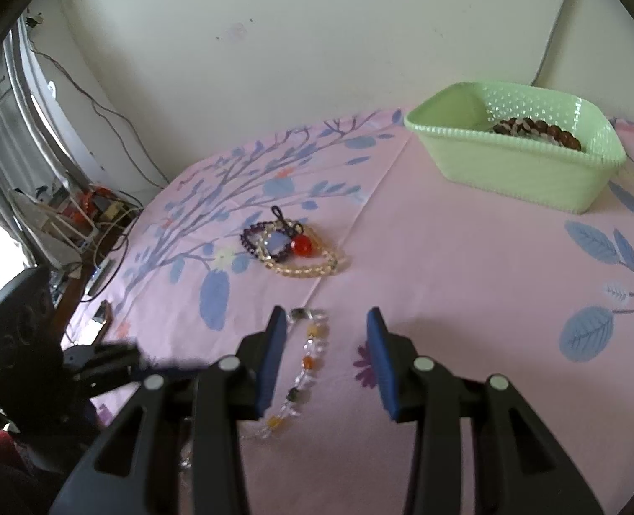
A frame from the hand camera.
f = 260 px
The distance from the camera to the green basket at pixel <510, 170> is 4.9 inches.
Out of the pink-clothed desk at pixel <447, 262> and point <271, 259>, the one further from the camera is point <271, 259>.
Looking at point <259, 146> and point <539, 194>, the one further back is point <259, 146>.
